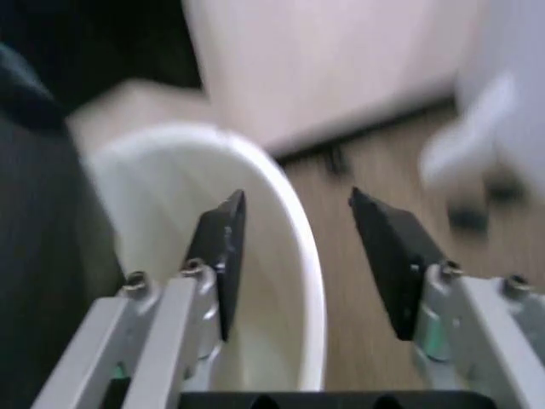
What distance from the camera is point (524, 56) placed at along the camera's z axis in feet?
1.352

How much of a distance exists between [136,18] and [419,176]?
47.8cm

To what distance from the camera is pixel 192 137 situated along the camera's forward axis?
23.6 cm

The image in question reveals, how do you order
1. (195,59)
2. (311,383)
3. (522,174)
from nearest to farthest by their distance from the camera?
(311,383) → (195,59) → (522,174)

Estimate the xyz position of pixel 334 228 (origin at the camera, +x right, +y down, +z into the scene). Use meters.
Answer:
(0.111, 0.029, 0.476)

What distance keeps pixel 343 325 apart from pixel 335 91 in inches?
11.85

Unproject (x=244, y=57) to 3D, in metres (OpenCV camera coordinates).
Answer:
(-0.038, -0.172, 0.426)

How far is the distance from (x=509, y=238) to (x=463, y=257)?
75 mm

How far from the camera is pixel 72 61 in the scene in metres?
0.337

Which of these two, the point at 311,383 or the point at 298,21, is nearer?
the point at 311,383

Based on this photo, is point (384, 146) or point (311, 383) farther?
point (384, 146)

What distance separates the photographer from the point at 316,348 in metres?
0.152

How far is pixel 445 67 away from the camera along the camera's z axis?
0.523 m

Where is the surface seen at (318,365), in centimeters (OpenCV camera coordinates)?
(2.6, 6.5, 14.9)

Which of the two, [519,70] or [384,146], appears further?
[384,146]

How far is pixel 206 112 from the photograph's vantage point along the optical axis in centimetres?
46.5

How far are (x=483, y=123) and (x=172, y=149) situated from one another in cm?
50.0

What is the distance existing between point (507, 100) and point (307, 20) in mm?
344

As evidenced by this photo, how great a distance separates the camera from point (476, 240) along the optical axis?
1.378 ft

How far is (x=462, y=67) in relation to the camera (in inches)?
20.71

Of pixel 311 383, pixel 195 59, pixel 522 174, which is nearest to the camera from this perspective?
pixel 311 383

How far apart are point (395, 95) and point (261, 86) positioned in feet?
0.889

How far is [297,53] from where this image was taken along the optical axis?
44.2 centimetres
